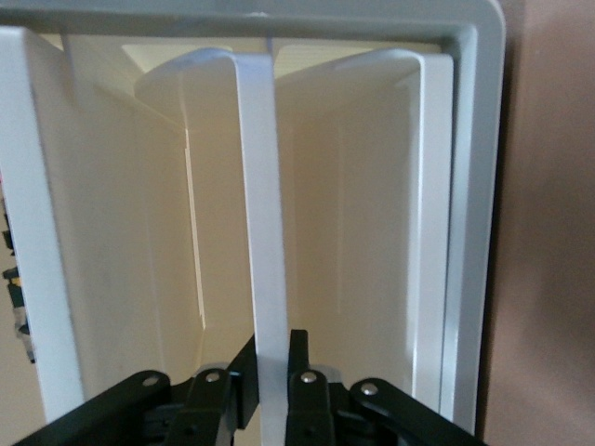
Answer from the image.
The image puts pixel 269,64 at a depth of 11.2 centimeters.
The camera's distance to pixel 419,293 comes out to 14.3 centimeters.
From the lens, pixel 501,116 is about 13.3 centimeters away.
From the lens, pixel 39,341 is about 10.9 centimeters away.
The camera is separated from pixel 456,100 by 12.9 centimeters.
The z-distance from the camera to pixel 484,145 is 12.8 centimeters.
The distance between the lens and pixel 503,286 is 13.6 centimeters.
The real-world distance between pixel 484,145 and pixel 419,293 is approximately 6.0 centimeters.
